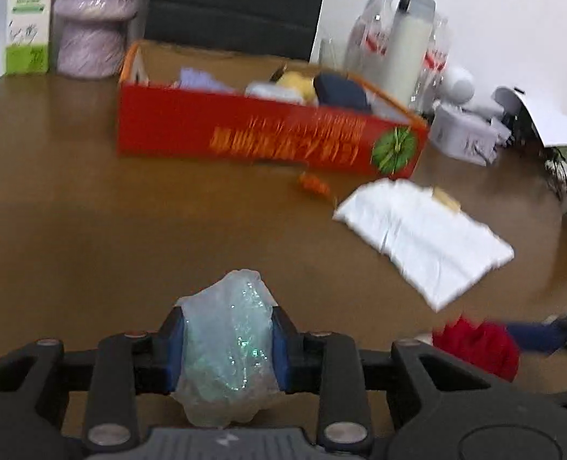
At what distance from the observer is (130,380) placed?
7.5 centimetres

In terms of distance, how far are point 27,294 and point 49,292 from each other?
0.043 ft

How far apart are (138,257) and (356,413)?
203mm

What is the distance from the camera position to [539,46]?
2.432 ft

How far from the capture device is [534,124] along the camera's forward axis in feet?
2.261

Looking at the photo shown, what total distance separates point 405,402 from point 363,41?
0.684m

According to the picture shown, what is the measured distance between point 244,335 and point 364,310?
5.60 inches

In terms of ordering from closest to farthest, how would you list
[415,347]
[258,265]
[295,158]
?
[415,347] < [258,265] < [295,158]

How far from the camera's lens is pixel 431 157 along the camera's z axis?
1.856 ft

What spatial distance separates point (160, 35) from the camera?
1.685 ft

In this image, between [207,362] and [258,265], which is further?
[258,265]

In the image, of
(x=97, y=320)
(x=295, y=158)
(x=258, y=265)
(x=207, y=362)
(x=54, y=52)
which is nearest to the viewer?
(x=207, y=362)

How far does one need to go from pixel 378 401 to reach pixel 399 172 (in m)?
0.300

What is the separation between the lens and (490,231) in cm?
39.8

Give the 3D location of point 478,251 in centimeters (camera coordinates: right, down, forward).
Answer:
(17.4, 2.0, 33.0)

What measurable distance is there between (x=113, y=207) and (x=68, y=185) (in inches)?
1.92

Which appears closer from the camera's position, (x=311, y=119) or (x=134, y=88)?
(x=134, y=88)

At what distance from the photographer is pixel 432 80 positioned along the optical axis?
712mm

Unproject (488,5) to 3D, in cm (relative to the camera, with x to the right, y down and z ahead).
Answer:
(44.9, -45.9, 67.3)

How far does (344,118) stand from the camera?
0.379 meters

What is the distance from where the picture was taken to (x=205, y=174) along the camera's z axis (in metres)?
0.350

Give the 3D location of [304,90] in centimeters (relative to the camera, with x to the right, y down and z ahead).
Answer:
(3.2, -18.6, 51.8)

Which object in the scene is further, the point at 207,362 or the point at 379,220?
the point at 379,220
